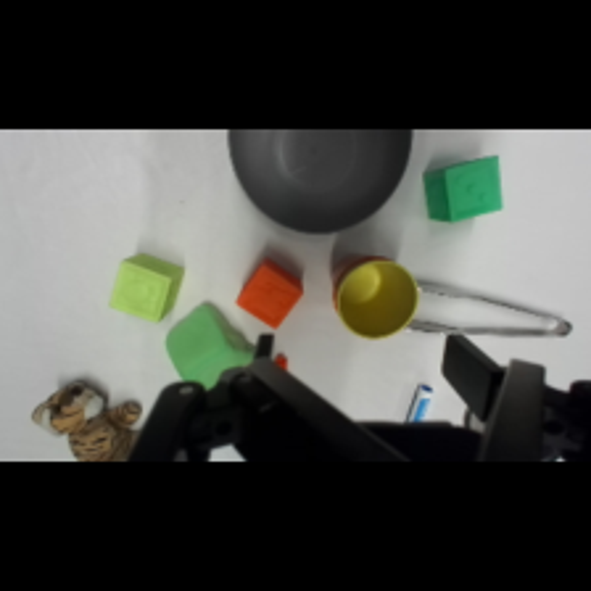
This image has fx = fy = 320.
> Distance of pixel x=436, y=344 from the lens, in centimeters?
around 43.5 centimeters
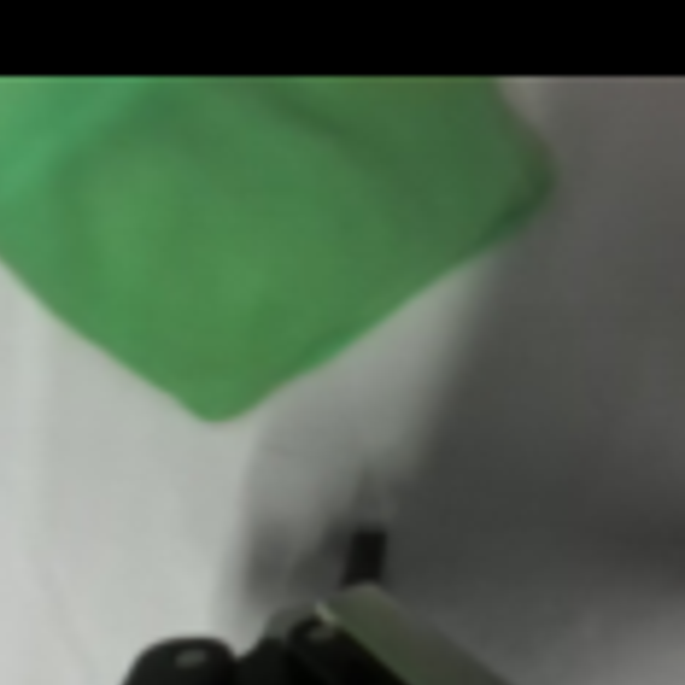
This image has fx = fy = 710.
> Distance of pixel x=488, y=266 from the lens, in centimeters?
around 14.0 centimeters
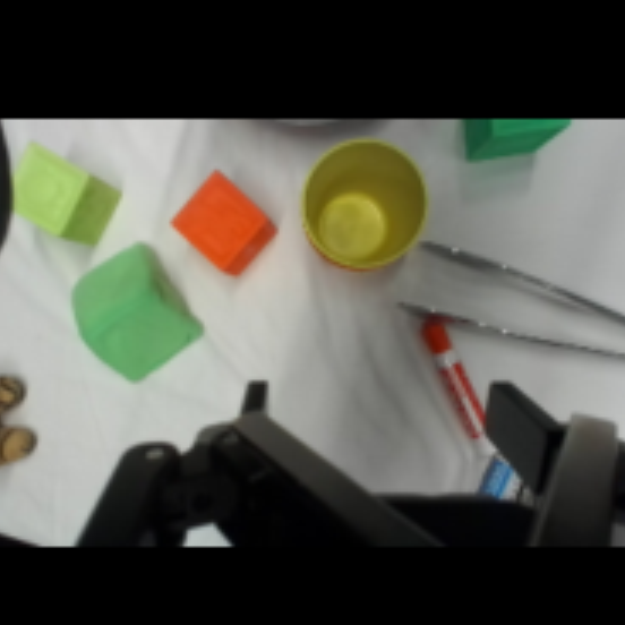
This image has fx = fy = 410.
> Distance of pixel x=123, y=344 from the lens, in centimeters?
around 34.3 centimeters
